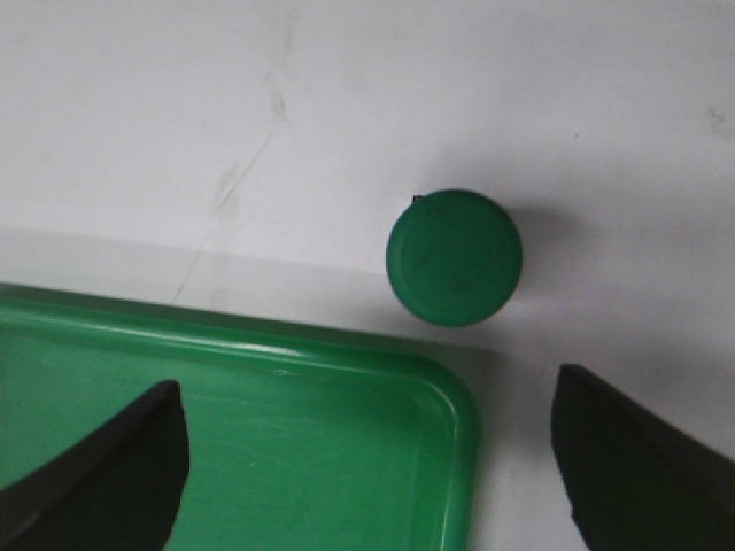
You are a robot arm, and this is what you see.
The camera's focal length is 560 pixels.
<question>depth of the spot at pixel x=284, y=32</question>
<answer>9.4 in.</answer>
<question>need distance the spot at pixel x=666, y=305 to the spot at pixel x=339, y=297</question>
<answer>5.2 in.</answer>
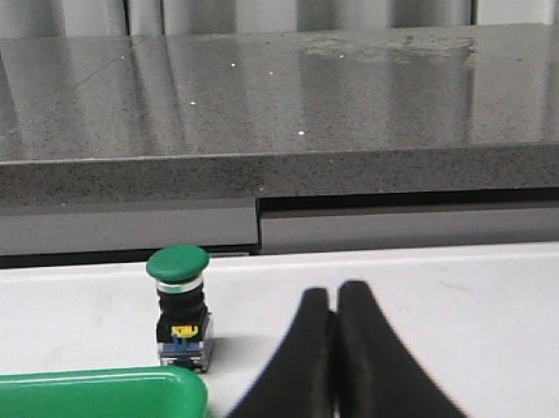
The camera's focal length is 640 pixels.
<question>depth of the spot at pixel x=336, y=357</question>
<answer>3.5 in.</answer>
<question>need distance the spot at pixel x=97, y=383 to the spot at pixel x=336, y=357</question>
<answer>13.1 in.</answer>
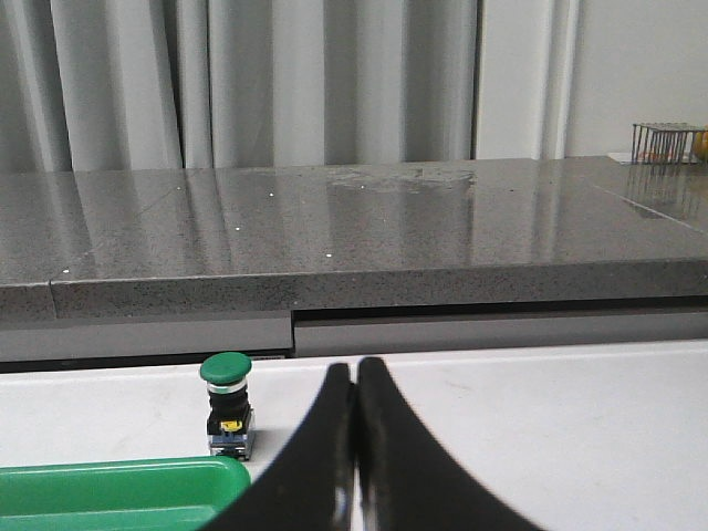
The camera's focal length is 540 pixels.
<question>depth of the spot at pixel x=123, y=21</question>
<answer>40.0 in.</answer>
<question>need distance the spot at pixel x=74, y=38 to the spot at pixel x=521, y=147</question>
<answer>34.6 in.</answer>
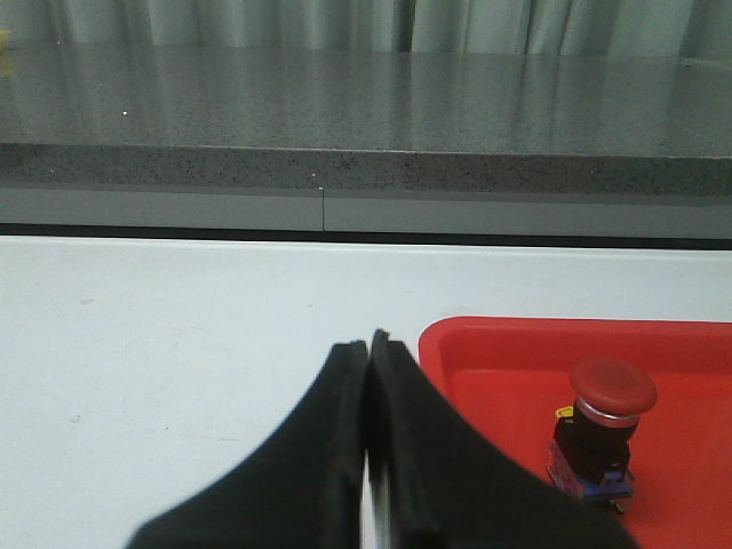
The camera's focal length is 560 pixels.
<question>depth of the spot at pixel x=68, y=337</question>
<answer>16.6 in.</answer>
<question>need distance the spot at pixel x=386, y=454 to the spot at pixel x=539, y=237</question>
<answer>20.5 in.</answer>
